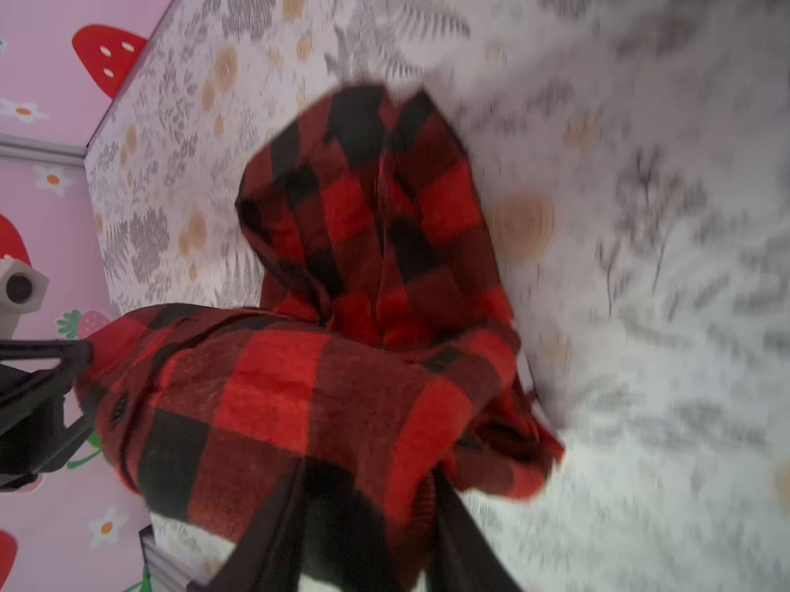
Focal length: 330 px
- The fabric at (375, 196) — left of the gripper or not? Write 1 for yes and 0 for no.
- 0
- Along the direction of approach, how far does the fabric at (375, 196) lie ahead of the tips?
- In the pointing direction, the distance still to close between the jaws and the fabric at (375, 196) is 161 millimeters.
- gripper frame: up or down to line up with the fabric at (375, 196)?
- To aim directly at the fabric at (375, 196), the end effector must shift, in its own frame, up.
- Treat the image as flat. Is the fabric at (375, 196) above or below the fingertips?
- The fabric at (375, 196) appears above the fingertips in the image.
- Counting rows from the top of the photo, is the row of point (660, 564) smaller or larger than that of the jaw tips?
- The row number is larger for point (660, 564).
